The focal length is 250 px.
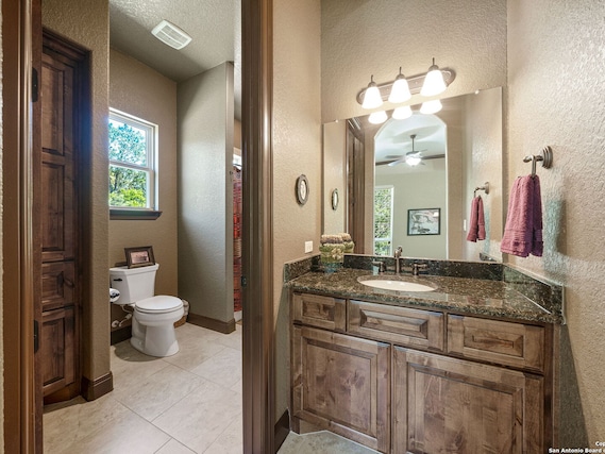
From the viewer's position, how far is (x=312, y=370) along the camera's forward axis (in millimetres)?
1413

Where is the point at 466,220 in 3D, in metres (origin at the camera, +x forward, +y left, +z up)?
(1.64, -1.04, 0.04)

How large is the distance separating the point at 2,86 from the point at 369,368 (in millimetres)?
1521

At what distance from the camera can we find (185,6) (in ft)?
6.72

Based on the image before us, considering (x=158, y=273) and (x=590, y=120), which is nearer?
(x=590, y=120)

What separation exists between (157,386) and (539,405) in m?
2.20

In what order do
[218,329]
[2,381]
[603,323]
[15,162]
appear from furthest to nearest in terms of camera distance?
[218,329]
[603,323]
[15,162]
[2,381]

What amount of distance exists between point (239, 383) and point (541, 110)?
242cm

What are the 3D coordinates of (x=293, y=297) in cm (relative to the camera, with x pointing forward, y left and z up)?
(146, 5, -40)

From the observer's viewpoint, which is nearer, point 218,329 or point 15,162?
point 15,162

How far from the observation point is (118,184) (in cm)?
260

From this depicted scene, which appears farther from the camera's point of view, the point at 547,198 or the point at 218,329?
the point at 218,329

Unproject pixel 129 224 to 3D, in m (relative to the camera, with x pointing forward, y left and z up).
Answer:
(2.62, 1.80, 0.02)

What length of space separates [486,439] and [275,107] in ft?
5.96

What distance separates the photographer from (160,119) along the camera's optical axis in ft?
9.47

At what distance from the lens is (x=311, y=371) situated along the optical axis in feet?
4.65

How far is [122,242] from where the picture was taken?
257 centimetres

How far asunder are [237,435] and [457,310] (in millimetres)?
1380

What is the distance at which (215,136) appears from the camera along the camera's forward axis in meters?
2.75

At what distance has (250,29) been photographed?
50.6 inches

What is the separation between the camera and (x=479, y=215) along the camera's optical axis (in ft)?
5.18

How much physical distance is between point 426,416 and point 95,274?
82.8 inches

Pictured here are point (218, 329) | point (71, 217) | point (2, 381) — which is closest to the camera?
point (2, 381)
